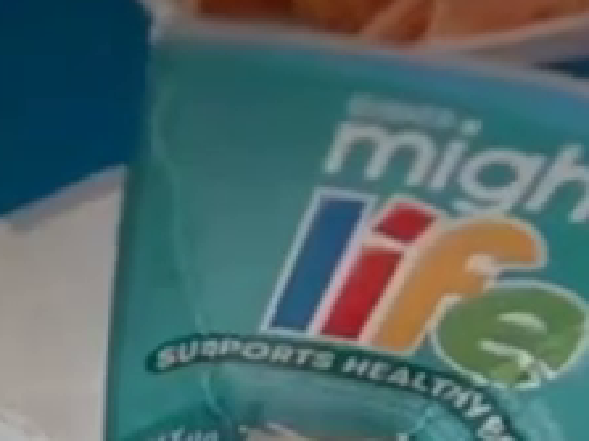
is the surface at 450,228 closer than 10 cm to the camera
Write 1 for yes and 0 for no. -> 1
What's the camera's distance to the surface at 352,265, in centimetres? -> 5.8 cm.
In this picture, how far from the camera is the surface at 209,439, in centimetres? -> 6.3 cm.
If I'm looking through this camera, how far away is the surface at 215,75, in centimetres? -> 5.2 cm.
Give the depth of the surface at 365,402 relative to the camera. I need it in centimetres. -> 6.2 cm.
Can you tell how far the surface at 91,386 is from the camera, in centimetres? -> 5.8 cm.
